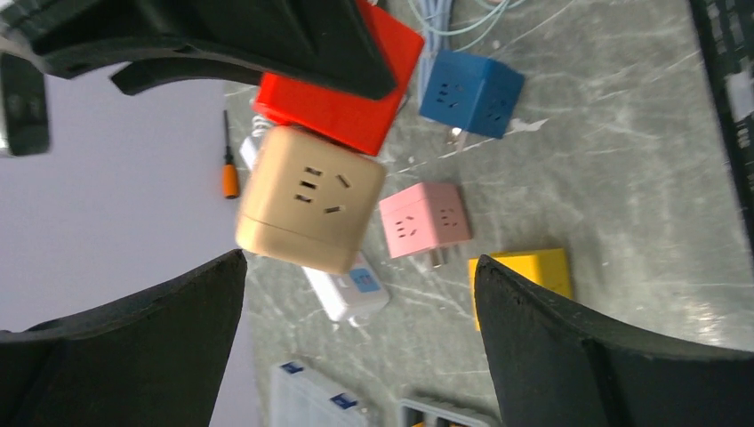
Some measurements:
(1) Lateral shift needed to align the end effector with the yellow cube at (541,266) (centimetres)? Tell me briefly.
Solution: Measured left/right from the fingertips, the yellow cube at (541,266) sits 12.5 centimetres to the right.
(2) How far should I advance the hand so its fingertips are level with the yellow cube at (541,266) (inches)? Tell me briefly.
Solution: The approach-axis offset between the TCP and the yellow cube at (541,266) is 2.7 inches.
